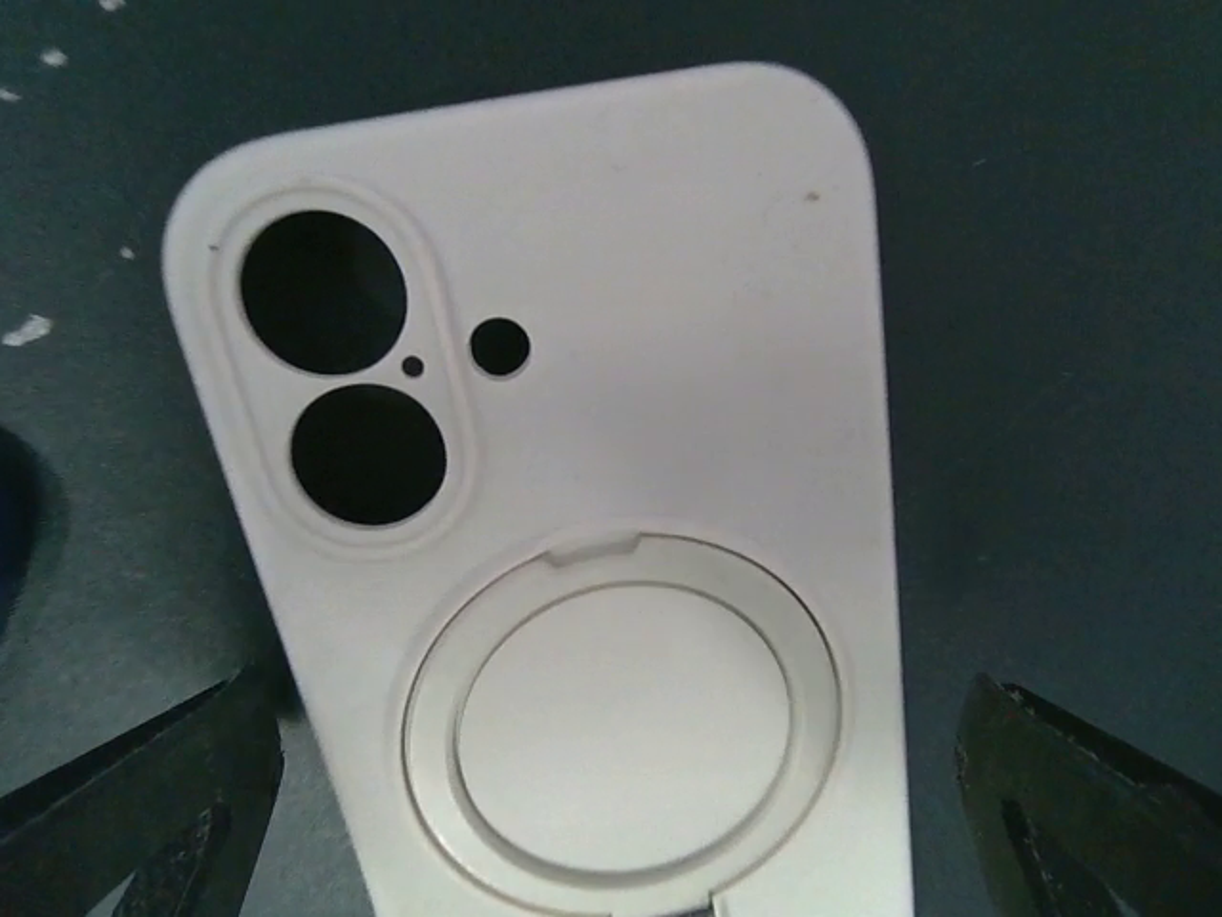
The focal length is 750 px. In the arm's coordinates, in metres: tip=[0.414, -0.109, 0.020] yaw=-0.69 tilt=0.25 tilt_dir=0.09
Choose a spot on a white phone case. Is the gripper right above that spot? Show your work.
White phone case: pixel (600, 682)
Spot straight below the gripper: (617, 723)
Gap right in the image ≈ -0.002 m
Gap up in the image ≈ 0.007 m
Image right, in the arm's axes = (cos(yaw), sin(yaw)) = (cos(-0.69), sin(-0.69)) = (0.771, -0.637)
Image up, in the arm's axes = (-sin(yaw), cos(yaw)) = (0.637, 0.771)
Move = gap right · image right + gap up · image up = -0.002 · (0.771, -0.637) + 0.007 · (0.637, 0.771) = (0.003, 0.007) m
Target = tip + move = (0.414, -0.109) + (0.003, 0.007) = (0.417, -0.102) m
Distance to move = √(0.003² + 0.007²) = 0.008 m
Lined up (within 0.02 m)? 0.008 < 0.02, so yes
